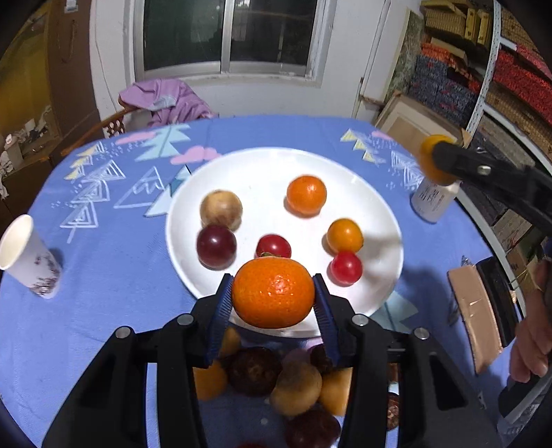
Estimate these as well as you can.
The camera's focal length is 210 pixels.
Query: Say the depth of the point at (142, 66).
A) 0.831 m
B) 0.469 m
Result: A)
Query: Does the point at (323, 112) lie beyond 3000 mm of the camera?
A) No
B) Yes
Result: A)
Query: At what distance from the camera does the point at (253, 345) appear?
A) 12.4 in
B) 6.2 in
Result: B)
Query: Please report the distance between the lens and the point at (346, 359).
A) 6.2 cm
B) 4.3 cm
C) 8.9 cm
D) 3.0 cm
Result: A)
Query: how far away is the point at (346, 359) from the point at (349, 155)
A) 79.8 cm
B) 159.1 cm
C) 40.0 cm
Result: C)
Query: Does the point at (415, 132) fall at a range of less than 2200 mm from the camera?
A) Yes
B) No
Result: A)
